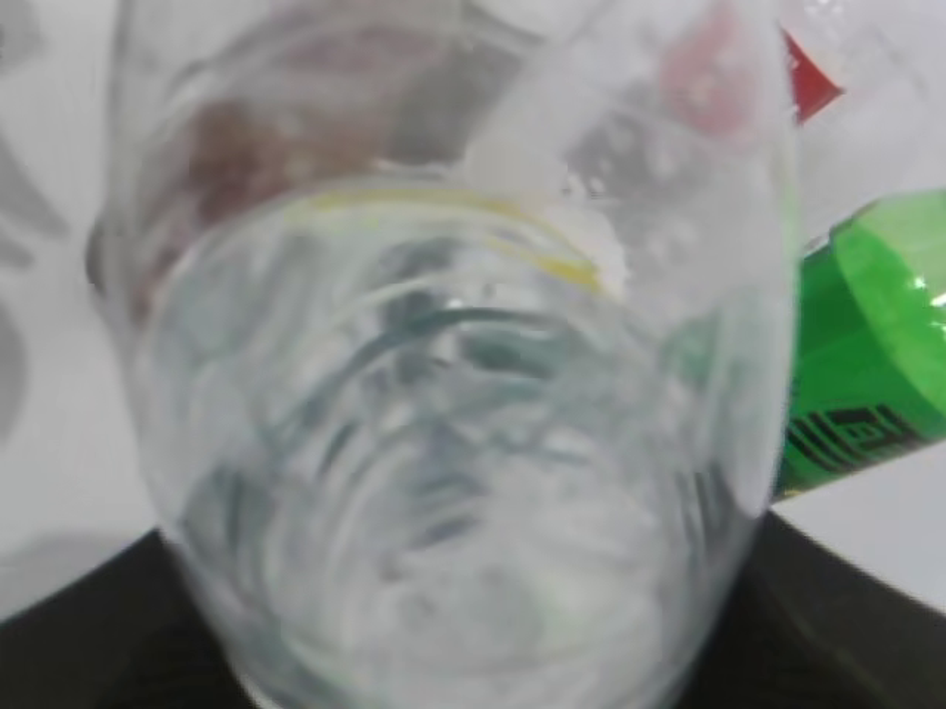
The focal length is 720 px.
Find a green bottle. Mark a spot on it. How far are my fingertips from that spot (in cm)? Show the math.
Where the fingertips would meet: at (469, 479), depth: about 12.1 cm
Green bottle: at (868, 387), depth: about 16.9 cm
Ahead = object depth - fingertip depth = 16.9 - 12.1 = 4.8 cm
Right of the fingertips: about 9.2 cm
Down from the fingertips: about -1.1 cm
Straight-line distance = sqrt(ahead^2 + right^2 + down^2) = sqrt(4.8^2 + 9.2^2 + (-1.1)^2) = 10.4 cm
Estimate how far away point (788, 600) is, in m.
0.071
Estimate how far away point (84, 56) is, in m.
0.247
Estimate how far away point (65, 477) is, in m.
0.184
